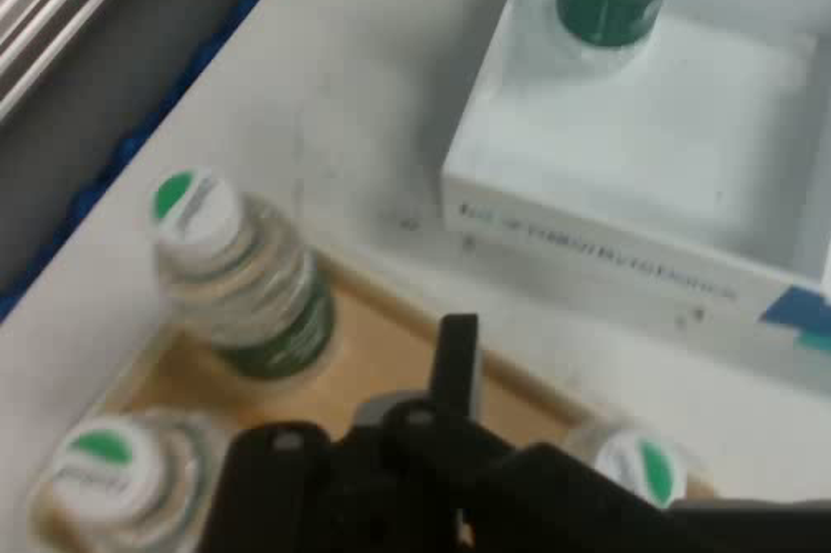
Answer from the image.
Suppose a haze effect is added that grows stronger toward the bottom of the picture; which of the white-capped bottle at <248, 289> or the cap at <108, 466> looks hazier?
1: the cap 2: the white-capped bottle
1

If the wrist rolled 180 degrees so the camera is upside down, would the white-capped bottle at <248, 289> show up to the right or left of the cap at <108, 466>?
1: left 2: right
1

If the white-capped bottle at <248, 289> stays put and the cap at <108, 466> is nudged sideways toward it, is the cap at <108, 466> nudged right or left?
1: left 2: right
2

